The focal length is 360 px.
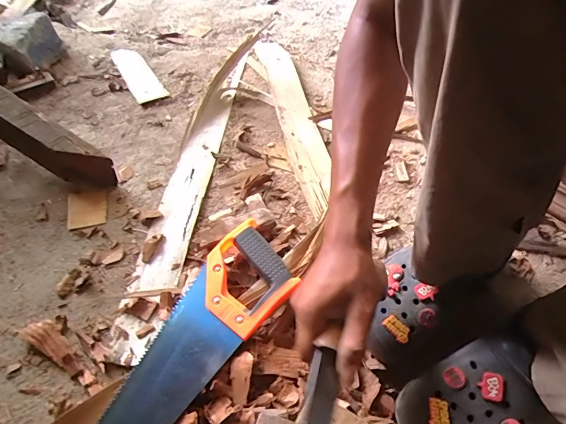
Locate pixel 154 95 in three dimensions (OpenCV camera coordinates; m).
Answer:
(-0.256, -0.233, 0.726)

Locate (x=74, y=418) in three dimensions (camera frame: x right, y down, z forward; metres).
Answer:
(-0.208, 0.207, 0.364)

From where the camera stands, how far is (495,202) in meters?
0.295

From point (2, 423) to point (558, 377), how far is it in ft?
1.790

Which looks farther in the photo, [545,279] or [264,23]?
[264,23]

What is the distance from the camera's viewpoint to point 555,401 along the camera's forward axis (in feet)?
1.060

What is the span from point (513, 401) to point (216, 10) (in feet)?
3.603

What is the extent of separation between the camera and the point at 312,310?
0.328 m

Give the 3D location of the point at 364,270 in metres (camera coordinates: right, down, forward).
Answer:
(0.074, 0.053, 0.333)

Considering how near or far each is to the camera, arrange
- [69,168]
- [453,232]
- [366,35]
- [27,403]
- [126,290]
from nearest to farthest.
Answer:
[453,232]
[366,35]
[27,403]
[126,290]
[69,168]

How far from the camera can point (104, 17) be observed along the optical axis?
0.985m

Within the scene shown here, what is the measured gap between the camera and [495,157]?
0.245m

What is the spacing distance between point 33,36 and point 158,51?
0.786 ft

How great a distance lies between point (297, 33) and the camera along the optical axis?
100.1 centimetres

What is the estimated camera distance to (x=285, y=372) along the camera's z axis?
0.407 m

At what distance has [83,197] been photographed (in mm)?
561

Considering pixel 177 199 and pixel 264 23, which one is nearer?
pixel 177 199

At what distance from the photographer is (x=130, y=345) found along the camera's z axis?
43.3cm

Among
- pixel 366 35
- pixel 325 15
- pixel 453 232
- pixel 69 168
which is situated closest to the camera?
pixel 453 232

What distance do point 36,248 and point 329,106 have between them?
56.3 cm

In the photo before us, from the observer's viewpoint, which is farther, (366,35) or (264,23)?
(264,23)

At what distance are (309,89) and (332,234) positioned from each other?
49.7cm

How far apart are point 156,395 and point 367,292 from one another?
247 millimetres
